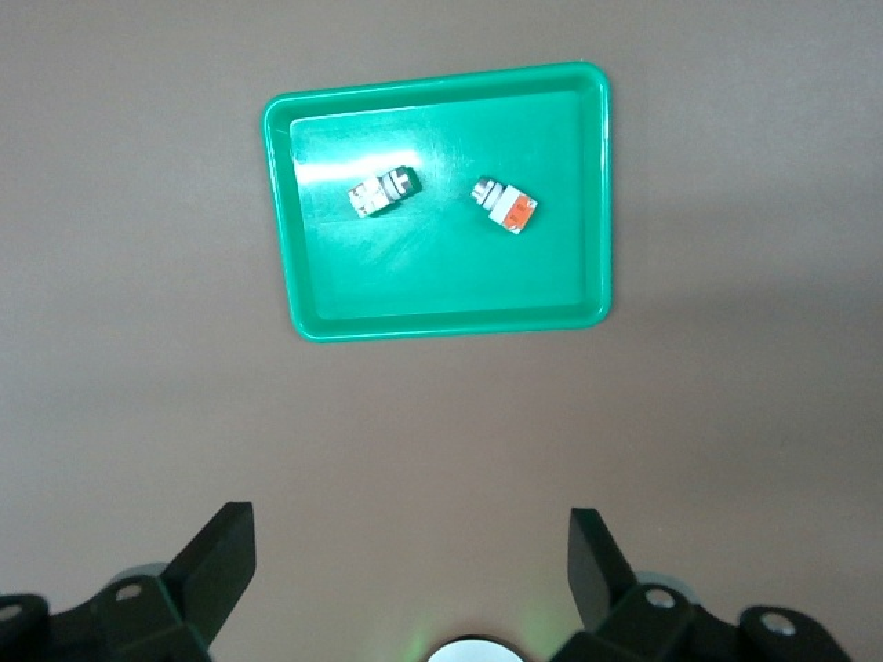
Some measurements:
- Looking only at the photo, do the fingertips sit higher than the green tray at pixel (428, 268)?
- No
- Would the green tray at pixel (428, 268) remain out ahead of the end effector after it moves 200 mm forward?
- Yes
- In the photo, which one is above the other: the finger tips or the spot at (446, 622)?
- The finger tips
